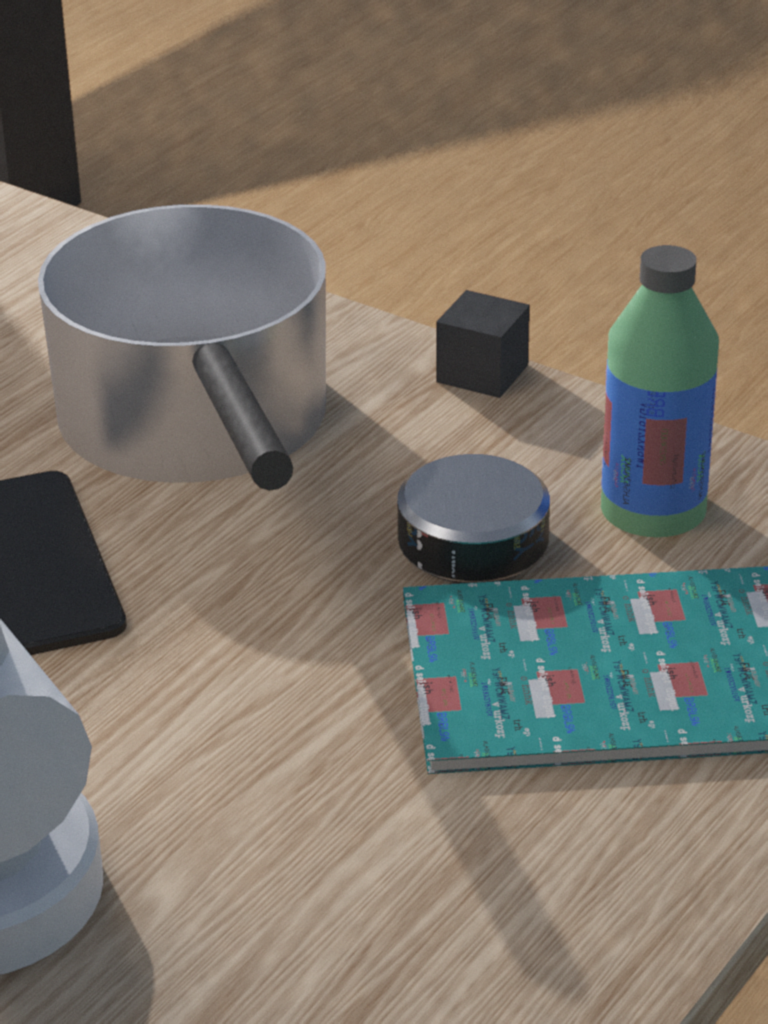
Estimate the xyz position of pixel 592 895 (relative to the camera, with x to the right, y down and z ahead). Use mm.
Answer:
(97, 179, 1116)

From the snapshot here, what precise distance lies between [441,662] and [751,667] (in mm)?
160

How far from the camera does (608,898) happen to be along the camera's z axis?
1.115 metres

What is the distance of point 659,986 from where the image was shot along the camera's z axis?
106.8 centimetres

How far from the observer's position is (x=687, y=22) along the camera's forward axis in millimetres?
3942

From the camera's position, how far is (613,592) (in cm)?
129.3

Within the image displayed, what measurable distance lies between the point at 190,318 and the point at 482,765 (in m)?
0.453

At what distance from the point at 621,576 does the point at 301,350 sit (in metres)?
0.237

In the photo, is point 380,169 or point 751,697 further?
point 380,169

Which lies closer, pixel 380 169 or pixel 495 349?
pixel 495 349

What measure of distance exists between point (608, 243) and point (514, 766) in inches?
86.91

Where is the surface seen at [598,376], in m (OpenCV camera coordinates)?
(0.272, -0.172, 3.039)

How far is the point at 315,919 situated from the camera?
3.628 ft

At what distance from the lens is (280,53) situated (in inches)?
152.13

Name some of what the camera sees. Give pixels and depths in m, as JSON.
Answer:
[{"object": "bottle", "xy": [660, 402], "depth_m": 1.299}, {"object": "block", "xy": [482, 343], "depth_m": 1.457}]

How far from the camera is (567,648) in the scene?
4.113 feet

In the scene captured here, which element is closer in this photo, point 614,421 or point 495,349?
point 614,421

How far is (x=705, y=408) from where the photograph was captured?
4.309ft
